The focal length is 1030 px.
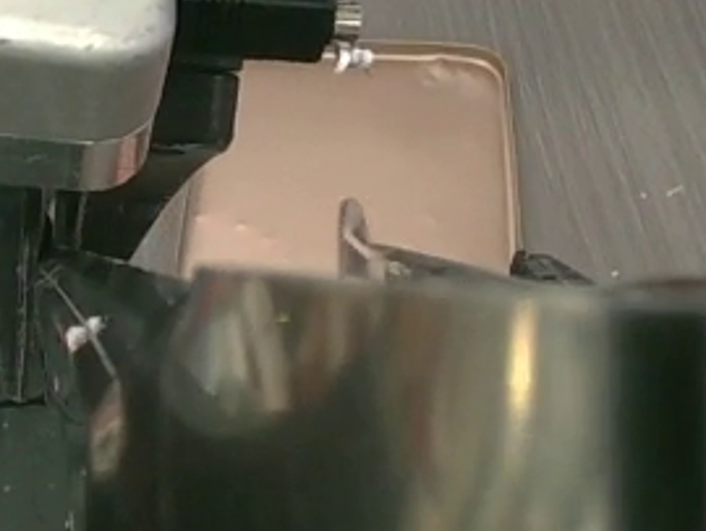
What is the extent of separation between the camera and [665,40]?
0.65 metres

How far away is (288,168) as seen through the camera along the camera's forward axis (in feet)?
1.95

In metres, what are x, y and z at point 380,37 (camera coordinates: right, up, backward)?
(0.017, 0.146, -0.650)

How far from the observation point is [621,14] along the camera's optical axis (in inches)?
25.91

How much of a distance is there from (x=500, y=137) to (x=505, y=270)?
0.293ft

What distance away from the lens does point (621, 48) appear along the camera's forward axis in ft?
2.11

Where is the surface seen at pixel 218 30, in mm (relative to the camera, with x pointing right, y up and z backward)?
(-14, 24, -101)

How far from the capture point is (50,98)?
0.311 feet

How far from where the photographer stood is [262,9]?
10.0 cm

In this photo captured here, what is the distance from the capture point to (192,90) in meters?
0.15

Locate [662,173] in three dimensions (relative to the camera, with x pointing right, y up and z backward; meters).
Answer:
(0.174, 0.053, -0.594)

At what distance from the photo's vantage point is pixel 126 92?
9.6 cm

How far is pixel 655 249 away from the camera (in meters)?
0.57

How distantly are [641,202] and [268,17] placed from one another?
510 millimetres
